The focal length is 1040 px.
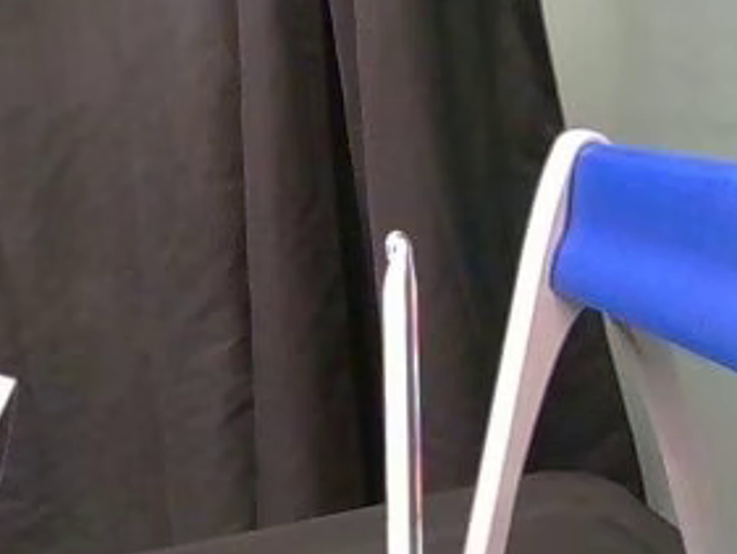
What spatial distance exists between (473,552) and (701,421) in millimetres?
708

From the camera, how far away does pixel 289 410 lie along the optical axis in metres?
1.055

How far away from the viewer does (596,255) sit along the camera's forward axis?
462 mm

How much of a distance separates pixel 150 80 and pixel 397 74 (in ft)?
1.093

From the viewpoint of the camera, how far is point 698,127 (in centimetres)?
106.5

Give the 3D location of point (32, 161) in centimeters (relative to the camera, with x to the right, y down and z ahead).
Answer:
(-38.5, -13.2, 116.9)

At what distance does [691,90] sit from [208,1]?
50.7 centimetres

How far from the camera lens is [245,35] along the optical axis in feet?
3.261

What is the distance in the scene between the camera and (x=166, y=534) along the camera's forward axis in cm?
123.6

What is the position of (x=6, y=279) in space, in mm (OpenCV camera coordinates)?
(-426, 3, 1204)

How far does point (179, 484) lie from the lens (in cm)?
118.1

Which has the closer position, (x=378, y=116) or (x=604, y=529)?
(x=604, y=529)

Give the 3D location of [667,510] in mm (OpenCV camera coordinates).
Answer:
(333, 260, 1168)

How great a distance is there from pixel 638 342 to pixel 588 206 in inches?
3.78

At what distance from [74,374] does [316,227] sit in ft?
1.274

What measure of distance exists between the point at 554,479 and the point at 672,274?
39.8 cm

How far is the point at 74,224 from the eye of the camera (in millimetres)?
1177

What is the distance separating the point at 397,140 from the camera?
920mm

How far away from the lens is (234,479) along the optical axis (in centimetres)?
114.8
